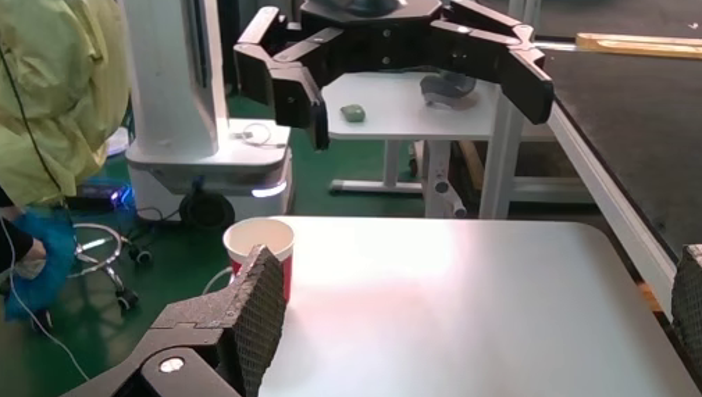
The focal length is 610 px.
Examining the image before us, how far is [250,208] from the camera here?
2135mm

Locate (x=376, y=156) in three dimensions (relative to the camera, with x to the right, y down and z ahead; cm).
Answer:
(11.7, -18.2, 264.9)

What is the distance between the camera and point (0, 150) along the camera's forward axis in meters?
1.403

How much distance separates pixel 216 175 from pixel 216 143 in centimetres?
10.8

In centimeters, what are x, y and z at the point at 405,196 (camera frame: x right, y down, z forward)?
(21.7, -0.7, 235.5)

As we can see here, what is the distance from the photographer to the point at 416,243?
89.0 centimetres

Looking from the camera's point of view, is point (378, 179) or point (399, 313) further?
point (378, 179)

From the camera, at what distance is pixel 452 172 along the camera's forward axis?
5.000 feet

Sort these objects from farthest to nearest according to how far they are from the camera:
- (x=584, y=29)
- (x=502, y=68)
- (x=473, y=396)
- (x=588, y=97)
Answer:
1. (x=584, y=29)
2. (x=588, y=97)
3. (x=473, y=396)
4. (x=502, y=68)

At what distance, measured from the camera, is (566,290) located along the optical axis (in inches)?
30.63

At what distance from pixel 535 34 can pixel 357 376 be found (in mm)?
761

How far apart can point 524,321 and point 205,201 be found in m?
1.533

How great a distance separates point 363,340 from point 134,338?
1.140 meters

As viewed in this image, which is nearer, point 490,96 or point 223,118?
point 490,96

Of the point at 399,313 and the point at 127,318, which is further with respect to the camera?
the point at 127,318

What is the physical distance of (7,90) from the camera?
4.519 ft

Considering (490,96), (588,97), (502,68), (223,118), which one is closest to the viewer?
(502,68)

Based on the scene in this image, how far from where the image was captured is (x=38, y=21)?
133.7 centimetres

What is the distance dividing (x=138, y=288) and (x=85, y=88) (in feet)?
2.139

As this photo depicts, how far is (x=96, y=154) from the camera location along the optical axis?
60.55 inches

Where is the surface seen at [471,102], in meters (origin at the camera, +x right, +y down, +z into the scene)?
(0.297, -0.235, 1.461)

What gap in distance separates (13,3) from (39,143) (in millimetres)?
286

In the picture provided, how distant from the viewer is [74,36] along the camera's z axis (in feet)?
4.513
